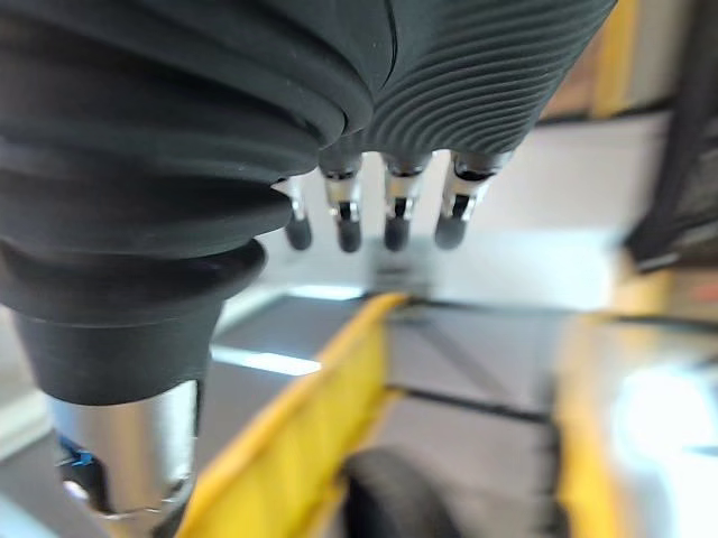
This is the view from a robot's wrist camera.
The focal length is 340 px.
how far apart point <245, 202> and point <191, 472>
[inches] 2.8 inches
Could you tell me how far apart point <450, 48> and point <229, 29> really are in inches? 1.7 inches
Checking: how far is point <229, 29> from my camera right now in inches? 1.7 inches
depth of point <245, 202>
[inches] 2.4 inches
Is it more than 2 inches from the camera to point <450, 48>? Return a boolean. true
